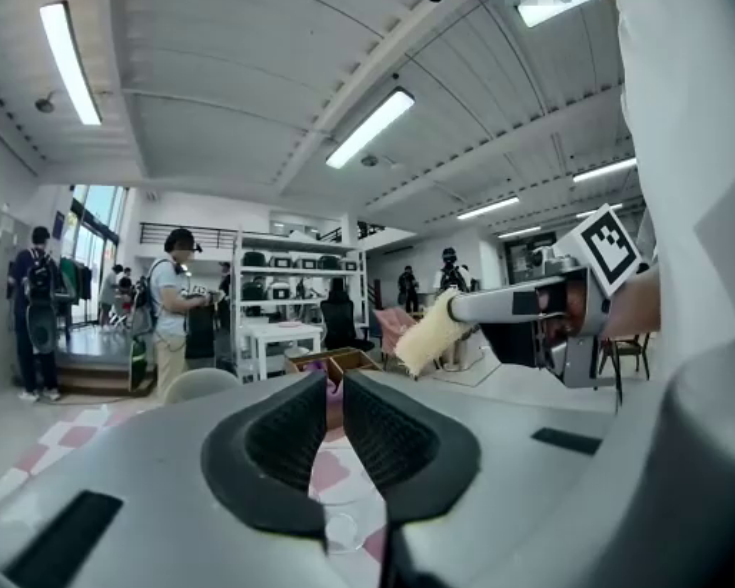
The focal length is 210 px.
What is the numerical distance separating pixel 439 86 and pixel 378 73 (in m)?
0.695

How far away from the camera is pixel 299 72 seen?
3.849 ft

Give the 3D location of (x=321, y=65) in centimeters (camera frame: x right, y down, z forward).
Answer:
(-31.4, -182.8, 114.2)

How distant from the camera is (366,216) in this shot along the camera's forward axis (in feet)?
13.779

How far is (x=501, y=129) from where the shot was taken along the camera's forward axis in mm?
2031

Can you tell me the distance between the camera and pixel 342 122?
1879 mm

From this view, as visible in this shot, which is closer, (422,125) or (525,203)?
(422,125)

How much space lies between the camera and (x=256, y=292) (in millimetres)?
2463

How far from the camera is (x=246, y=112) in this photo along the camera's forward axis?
1477mm

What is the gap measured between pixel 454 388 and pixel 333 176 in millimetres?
3265

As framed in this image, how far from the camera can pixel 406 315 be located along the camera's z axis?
3.173 m

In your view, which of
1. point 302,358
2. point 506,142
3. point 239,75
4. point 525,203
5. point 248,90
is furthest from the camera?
point 525,203

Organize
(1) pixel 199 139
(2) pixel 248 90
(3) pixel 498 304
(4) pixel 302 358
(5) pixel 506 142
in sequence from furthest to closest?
(5) pixel 506 142 → (1) pixel 199 139 → (2) pixel 248 90 → (4) pixel 302 358 → (3) pixel 498 304

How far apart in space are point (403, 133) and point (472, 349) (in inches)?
136.99

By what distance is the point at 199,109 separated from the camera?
1249 mm

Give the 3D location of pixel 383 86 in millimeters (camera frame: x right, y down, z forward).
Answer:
(214, -1858, 1448)

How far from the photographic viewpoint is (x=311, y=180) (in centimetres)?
301.5

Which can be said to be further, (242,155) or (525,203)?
(525,203)

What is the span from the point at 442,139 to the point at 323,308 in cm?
264.6

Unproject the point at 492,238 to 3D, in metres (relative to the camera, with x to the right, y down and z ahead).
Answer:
(3.693, -1.536, 5.850)

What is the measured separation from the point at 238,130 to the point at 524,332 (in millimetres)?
2814

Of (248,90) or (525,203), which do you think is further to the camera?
(525,203)

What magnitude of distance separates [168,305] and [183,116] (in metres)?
1.931
